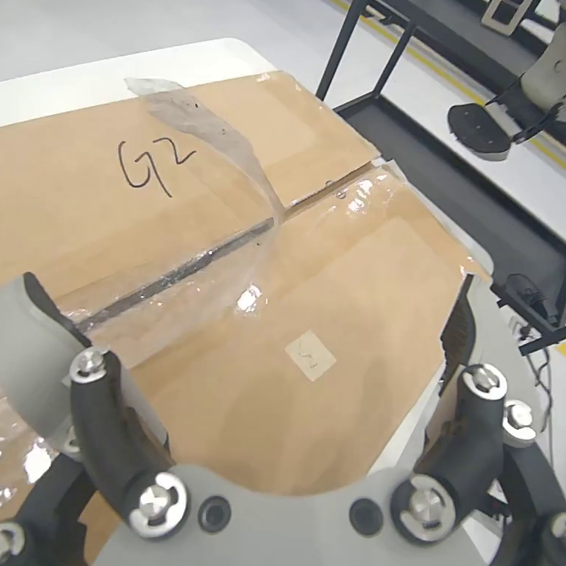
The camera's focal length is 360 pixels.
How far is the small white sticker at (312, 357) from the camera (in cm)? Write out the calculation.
Physical size: about 2.1 cm
Opposite edges: (296, 338), (325, 372)
Apparent size = sqrt((325 - 296)^2 + (372 - 338)^2) = 45 px
Depth = focal length * physical size / apparent size = 360 * 2.1 / 45 = 16.8 cm
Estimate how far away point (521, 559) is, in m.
0.061
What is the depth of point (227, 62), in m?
0.576
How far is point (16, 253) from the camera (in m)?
0.143
